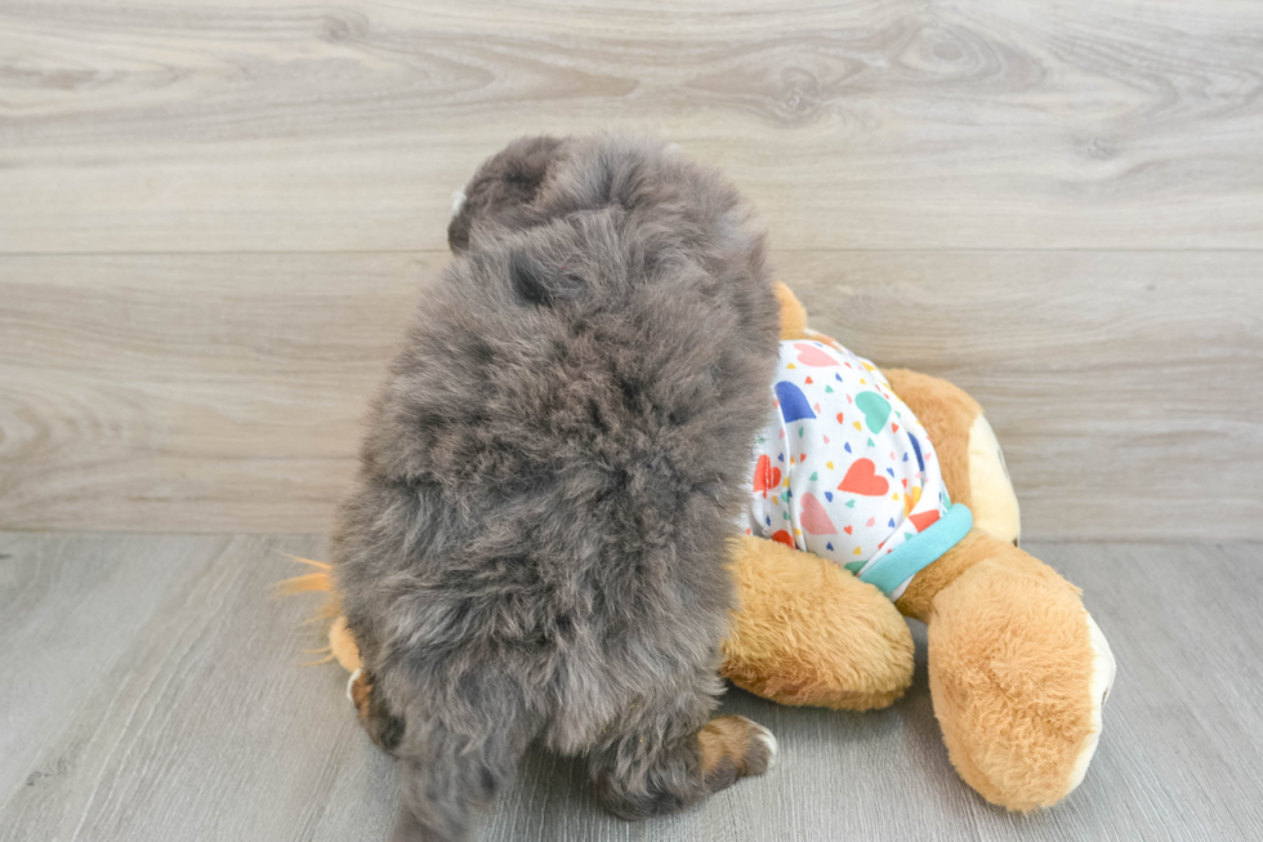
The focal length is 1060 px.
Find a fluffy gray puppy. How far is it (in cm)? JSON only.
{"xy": [566, 486], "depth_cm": 38.6}
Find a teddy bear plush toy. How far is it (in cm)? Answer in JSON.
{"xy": [895, 556], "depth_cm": 49.3}
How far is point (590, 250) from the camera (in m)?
0.411
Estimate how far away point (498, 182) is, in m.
0.476
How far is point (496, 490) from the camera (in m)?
0.388
